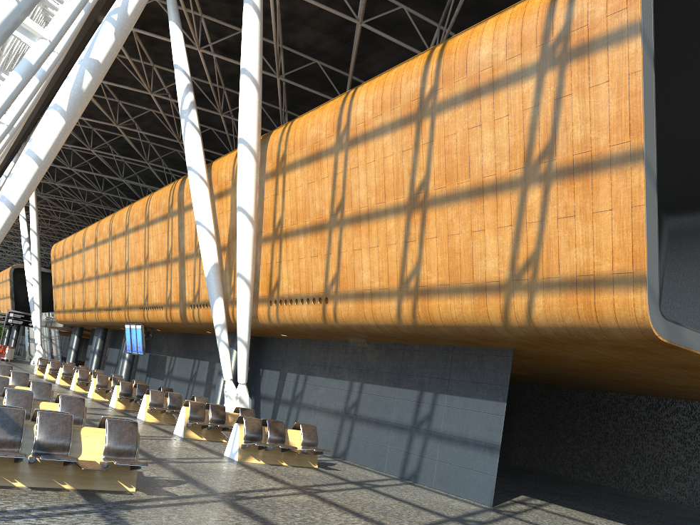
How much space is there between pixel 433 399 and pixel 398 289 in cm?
283

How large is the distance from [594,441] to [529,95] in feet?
51.5

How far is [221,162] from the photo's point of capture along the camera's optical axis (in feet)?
63.3

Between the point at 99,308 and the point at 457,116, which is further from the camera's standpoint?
the point at 99,308

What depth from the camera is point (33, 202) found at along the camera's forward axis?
42.7m

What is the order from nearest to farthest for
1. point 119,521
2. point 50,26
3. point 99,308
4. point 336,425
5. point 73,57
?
point 50,26 < point 119,521 < point 336,425 < point 73,57 < point 99,308

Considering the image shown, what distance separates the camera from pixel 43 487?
23.5ft

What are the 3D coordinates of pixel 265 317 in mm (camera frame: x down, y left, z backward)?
(1471, 2277, -16861)

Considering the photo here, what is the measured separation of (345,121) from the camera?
13.8 meters

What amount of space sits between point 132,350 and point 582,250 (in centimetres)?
2269

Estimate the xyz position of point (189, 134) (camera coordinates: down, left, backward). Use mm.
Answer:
(-3821, 4840, -19370)

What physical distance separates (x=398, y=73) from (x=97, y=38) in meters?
6.77

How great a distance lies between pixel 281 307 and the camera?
16.1 m

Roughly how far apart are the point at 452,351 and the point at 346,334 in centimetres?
280

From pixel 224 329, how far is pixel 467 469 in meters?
8.78

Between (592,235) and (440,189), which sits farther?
(440,189)

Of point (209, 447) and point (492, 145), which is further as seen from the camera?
point (209, 447)

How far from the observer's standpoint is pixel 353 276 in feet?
44.3

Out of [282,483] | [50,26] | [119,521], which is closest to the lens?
[50,26]

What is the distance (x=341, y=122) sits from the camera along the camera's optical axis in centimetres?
1392

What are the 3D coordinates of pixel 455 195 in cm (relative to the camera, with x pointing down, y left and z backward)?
(-115, -182, -1107)

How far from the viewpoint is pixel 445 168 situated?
37.0 feet

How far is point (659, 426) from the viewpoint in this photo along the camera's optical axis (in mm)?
19866
